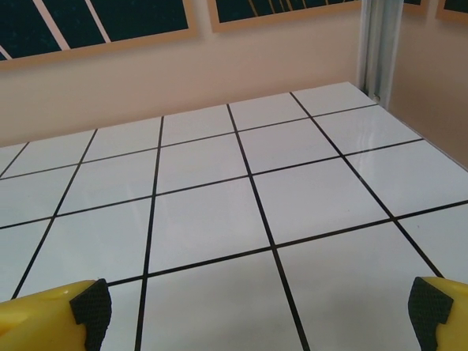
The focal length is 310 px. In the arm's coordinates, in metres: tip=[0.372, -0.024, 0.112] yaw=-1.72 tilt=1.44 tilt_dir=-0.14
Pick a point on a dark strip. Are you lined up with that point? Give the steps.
Dark strip: pixel (44, 236)
Going straight down, the gripper lands: below the image
Error right in the image ≈ -0.209 m
Error up in the image ≈ 0.153 m
Image right, in the arm's axes = (cos(yaw), sin(yaw)) = (cos(-1.72), sin(-1.72)) = (-0.149, -0.989)
Image up, in the arm's axes = (-sin(yaw), cos(yaw)) = (0.989, -0.149)
Move = error right × image right + error up × image up = -0.209 × (-0.149, -0.989) + 0.153 × (0.989, -0.149) = (0.182, 0.184) m
New position = tip + move = (0.372, -0.024) + (0.182, 0.184) = (0.554, 0.160) m
Distance to move = √(0.182² + 0.184²) = 0.259 m
Lined up (within 0.02 m)? 0.259 ≥ 0.02, so no
